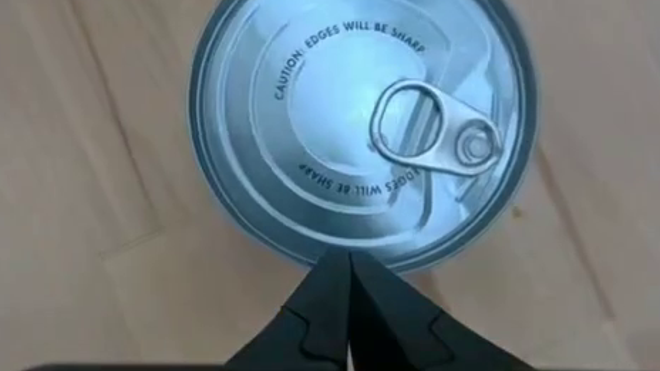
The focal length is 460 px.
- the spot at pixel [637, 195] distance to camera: 5.7 in
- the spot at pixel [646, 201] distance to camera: 5.7 in
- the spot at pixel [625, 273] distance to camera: 5.6 in
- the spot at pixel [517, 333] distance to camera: 5.5 in
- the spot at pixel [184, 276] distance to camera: 5.4 in
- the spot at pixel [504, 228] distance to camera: 5.6 in
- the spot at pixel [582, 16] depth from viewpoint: 5.7 in
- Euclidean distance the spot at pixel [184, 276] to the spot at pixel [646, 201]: 5.6 in
